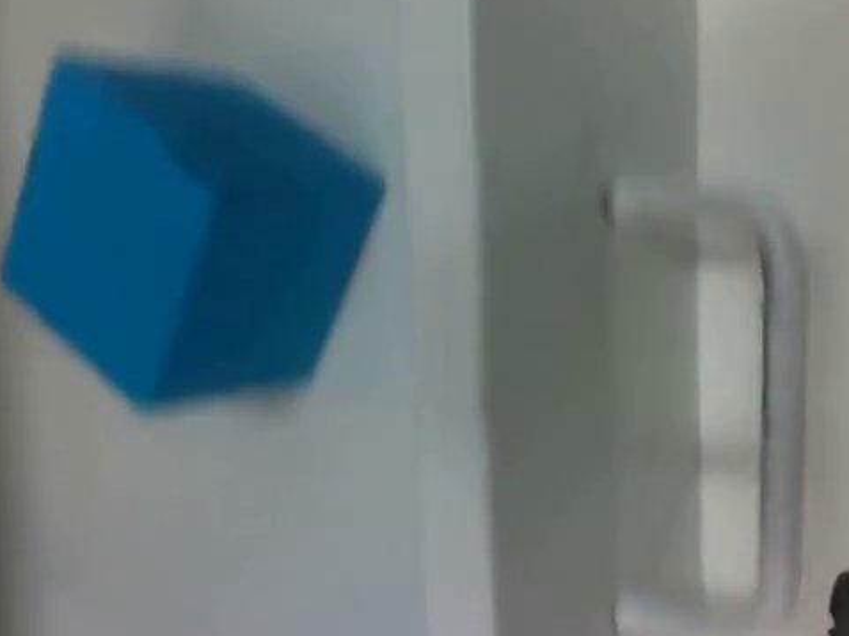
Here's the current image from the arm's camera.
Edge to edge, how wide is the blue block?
About 7.1 cm across.
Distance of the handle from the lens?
Its depth is about 19.1 cm.
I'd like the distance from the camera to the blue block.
Looks like 20.2 cm.
